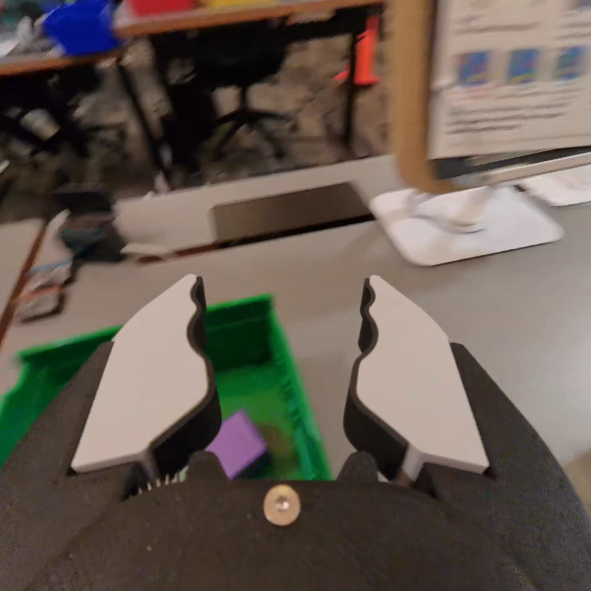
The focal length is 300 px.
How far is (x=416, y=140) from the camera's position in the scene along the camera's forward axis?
10.82 inches

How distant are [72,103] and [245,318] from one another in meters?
1.734

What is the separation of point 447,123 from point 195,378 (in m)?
0.300

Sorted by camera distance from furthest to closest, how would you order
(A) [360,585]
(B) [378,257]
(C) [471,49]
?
(B) [378,257] → (C) [471,49] → (A) [360,585]

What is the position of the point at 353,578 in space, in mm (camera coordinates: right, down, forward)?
(8, 40, 42)

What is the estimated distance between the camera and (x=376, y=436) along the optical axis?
0.069 meters

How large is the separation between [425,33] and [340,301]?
260 mm

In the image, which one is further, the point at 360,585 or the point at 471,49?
the point at 471,49

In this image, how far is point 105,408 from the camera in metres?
0.068

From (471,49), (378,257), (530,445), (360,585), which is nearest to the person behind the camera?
(360,585)

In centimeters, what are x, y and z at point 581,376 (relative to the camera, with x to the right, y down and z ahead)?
(28.8, 8.2, 31.3)

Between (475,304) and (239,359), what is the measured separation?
28.8 cm

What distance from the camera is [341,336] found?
352 millimetres

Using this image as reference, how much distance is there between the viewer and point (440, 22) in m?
0.241

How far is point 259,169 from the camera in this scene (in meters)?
1.920

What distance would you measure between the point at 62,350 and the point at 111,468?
243mm

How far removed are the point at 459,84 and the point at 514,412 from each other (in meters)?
0.289

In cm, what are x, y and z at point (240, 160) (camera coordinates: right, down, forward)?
(-36.4, -88.5, 199.7)

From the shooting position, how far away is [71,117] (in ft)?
4.738

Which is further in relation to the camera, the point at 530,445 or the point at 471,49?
the point at 471,49

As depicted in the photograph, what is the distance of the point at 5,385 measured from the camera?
1.080 ft

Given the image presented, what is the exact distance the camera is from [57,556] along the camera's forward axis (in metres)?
0.043
